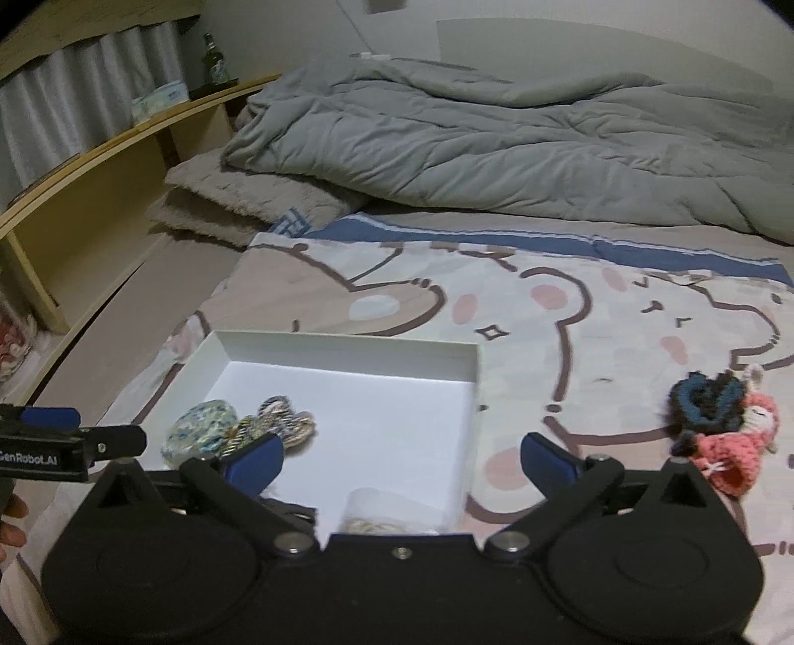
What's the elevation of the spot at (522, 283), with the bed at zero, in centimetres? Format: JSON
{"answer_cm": 0}
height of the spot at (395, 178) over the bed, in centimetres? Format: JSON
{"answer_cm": 5}
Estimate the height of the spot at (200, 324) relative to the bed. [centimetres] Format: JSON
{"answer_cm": 2}
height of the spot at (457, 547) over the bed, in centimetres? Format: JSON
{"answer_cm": 22}
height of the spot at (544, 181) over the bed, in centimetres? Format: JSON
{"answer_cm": 3}
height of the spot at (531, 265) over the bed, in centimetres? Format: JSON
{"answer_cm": 0}
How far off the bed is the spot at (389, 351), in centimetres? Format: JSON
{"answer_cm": 3}
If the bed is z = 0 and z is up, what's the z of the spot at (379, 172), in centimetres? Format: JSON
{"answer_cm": 6}
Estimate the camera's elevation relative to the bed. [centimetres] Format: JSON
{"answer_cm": 29}
